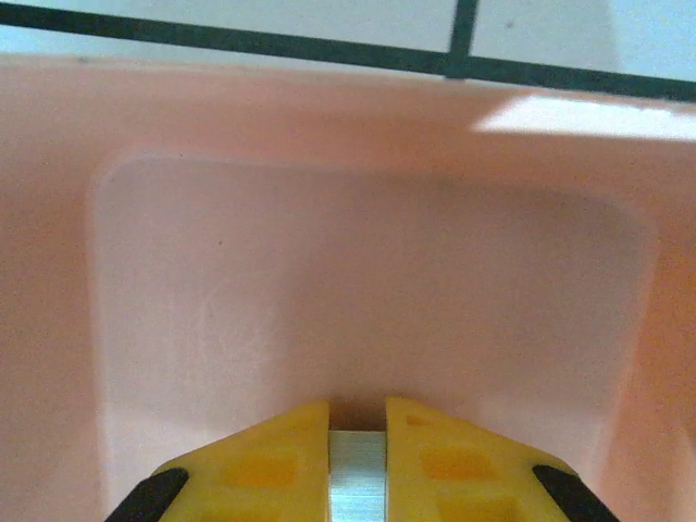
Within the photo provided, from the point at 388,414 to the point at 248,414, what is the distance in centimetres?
3.5

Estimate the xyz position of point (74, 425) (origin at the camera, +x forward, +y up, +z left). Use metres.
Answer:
(0.096, -0.036, 0.062)

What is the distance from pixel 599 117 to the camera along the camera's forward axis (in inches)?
3.05

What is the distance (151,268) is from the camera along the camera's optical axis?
9.0 cm

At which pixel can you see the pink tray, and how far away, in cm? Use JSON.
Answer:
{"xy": [359, 272], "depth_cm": 8.8}

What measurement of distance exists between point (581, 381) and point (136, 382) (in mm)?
97

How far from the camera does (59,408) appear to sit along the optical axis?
0.305 ft

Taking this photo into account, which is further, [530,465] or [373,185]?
[373,185]

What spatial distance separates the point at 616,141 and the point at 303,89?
0.192 feet

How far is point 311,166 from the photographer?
8.3 cm

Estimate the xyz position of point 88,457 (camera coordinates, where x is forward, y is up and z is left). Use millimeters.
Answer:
(100, -45, 61)

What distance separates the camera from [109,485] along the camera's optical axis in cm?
10.3

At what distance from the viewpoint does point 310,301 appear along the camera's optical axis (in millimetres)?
90

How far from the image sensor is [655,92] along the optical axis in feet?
0.25

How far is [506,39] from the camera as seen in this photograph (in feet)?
0.25

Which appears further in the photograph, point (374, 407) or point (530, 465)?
point (374, 407)

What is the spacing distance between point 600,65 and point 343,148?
0.161ft

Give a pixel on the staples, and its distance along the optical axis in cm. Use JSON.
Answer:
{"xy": [359, 482], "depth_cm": 9.2}
